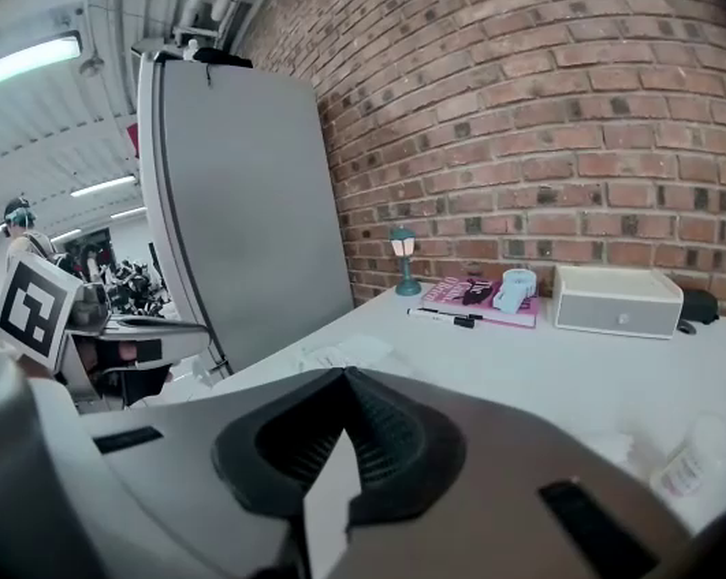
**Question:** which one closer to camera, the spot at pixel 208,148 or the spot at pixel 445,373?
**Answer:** spot at pixel 445,373

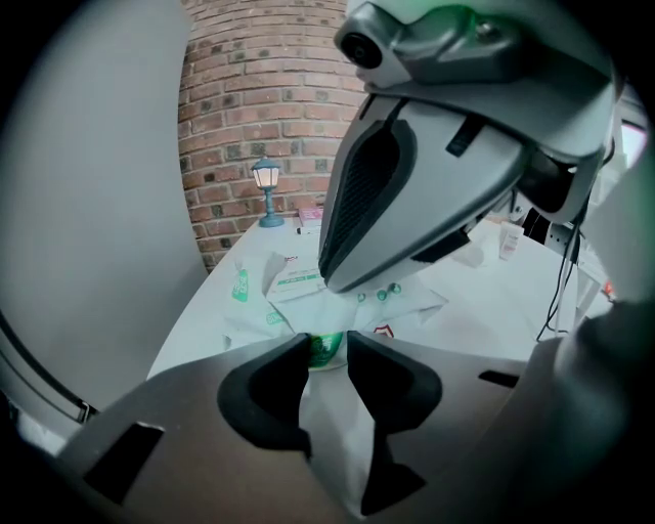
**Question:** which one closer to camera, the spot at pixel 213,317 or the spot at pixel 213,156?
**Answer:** spot at pixel 213,317

